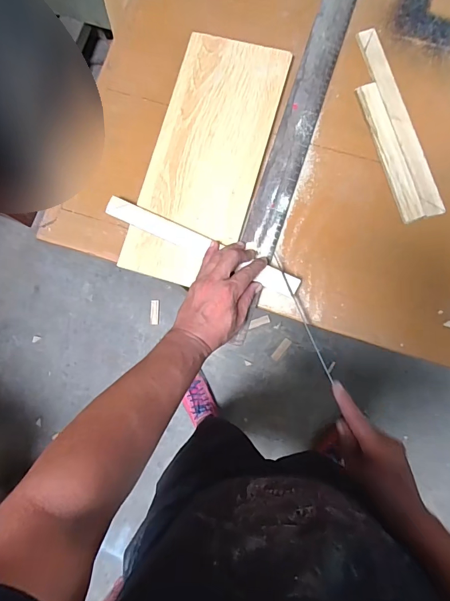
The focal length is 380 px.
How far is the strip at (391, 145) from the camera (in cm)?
53.6
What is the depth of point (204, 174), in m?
0.544
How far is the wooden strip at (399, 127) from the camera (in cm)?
54.1
